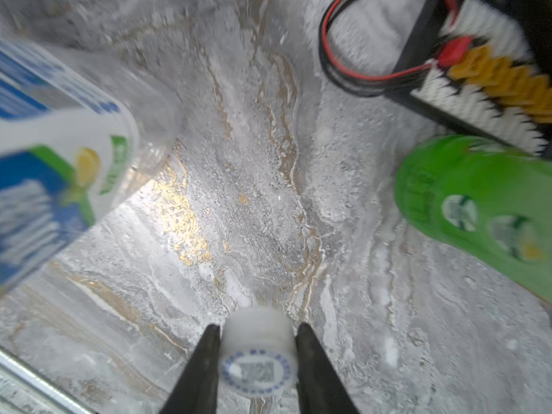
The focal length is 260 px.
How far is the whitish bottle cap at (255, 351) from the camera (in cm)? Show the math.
Actual size ≈ 2.4 cm
Endpoints: (219, 354), (296, 349)
Size in the image = √((296 − 219)² + (354 − 349)²) = 77 px
Depth = focal length × actual size / size in the image = 260 × 2.4 / 77 = 8.1 cm
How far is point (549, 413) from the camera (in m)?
0.267
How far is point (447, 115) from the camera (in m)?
0.173
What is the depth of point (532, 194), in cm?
10.5
